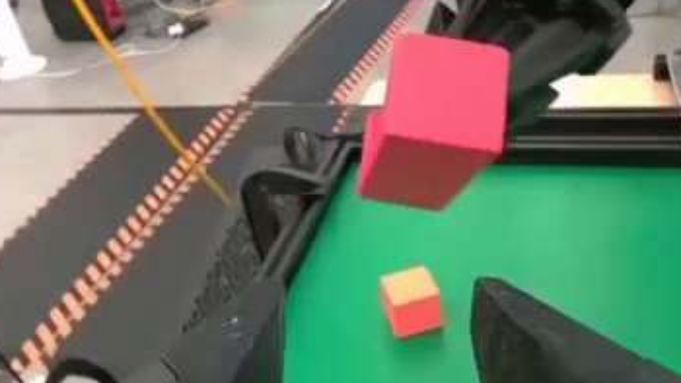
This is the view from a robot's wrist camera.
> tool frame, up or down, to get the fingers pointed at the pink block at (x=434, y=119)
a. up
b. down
a. up
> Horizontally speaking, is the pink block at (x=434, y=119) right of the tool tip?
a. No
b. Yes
b. Yes
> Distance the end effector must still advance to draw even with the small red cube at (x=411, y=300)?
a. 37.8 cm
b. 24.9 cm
b. 24.9 cm
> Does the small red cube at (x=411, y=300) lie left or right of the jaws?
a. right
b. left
a. right
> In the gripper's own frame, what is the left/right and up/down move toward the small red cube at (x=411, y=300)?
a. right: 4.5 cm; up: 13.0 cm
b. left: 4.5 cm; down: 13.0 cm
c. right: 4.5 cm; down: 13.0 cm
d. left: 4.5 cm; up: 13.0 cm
c. right: 4.5 cm; down: 13.0 cm
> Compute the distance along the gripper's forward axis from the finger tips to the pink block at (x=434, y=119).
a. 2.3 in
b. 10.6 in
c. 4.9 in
a. 2.3 in
